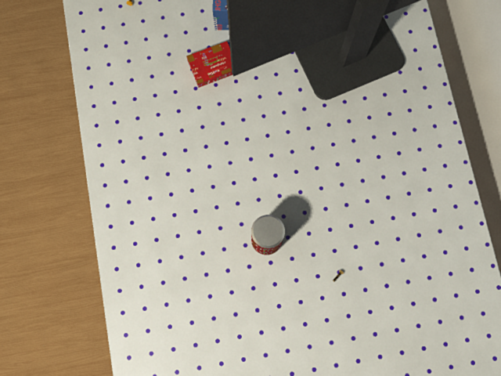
Input: depth from camera for the can at column 267, row 234
(Unit: metres)
Output: roughly 1.26 m
Input: Along the viewing direction, how far away is the monitor at column 311, row 24 in metres?
Output: roughly 1.23 m
Input: For the log: distance between pixel column 451, row 215 and the box at column 210, row 63 in metres?
Output: roughly 0.62 m
Input: How far into the scene is pixel column 261, row 19, counting from the camera in metres?
Output: roughly 1.12 m
Input: I need the actual distance from the can at column 267, row 234 to pixel column 95, row 171, not the on-screen one. (Unit: metres)
Output: roughly 0.42 m
Input: What distance is pixel column 436, row 13 from the camera at in metres?
Output: roughly 1.71 m
Input: How far away from the viewer does pixel column 362, row 207 sit in metres?
Output: roughly 1.40 m
Input: What's the distance to pixel column 216, row 5 from the camera position in metres?
Output: roughly 1.40 m
